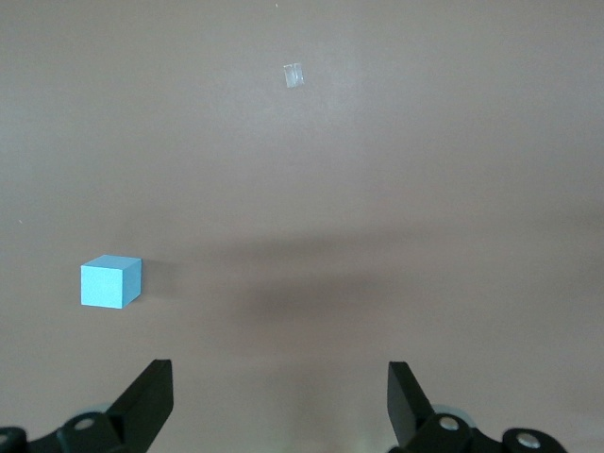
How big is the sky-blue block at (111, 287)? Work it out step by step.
Real size ≈ 8.0 cm
Endpoints: (111, 256), (111, 307)
Size in the image = 307 - 256 = 51 px
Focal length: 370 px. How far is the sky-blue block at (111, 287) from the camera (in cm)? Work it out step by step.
Depth = focal length × real size / size in the image = 370 × 8.0 / 51 = 58.0 cm
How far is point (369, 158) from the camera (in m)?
0.54
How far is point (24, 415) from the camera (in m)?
0.65
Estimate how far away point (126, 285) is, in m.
0.55
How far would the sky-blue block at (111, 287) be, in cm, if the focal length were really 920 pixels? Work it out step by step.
Depth = focal length × real size / size in the image = 920 × 8.0 / 51 = 144.3 cm
